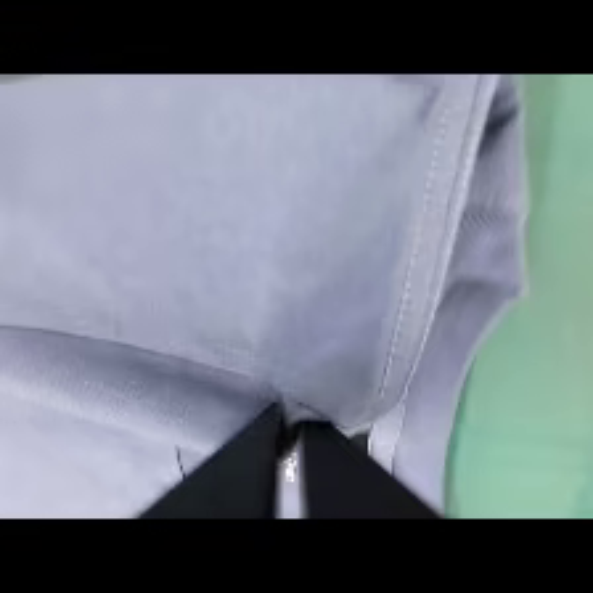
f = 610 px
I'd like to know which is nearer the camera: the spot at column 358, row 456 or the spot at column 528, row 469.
the spot at column 358, row 456
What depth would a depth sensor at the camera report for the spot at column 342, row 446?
roughly 13.6 cm
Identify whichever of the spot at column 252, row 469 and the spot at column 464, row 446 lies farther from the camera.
the spot at column 464, row 446
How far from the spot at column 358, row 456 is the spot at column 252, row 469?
roughly 2.4 cm
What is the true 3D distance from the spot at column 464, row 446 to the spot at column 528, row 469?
roughly 2.6 cm
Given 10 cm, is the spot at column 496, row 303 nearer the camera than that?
no
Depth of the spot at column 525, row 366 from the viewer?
roughly 21.9 cm
